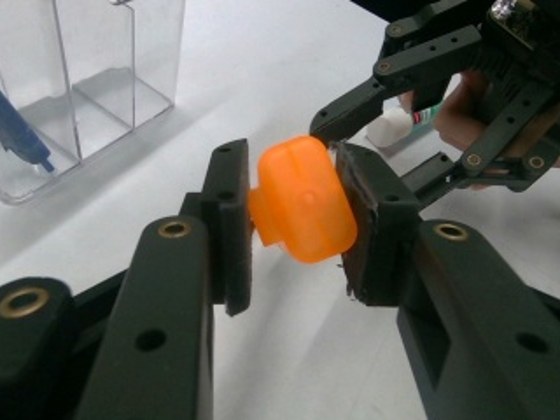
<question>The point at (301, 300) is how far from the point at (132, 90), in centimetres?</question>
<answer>My estimate is 15.3 centimetres.</answer>
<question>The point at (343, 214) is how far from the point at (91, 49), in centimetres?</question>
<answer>My estimate is 15.1 centimetres.</answer>
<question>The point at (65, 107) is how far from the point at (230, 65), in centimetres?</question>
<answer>My estimate is 16.5 centimetres.</answer>
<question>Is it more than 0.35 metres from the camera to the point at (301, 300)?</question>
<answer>nope</answer>
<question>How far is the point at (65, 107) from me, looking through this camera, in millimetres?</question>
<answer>It's about 181 millimetres away.</answer>
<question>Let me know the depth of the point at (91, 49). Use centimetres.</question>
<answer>About 17.3 centimetres from the camera.</answer>
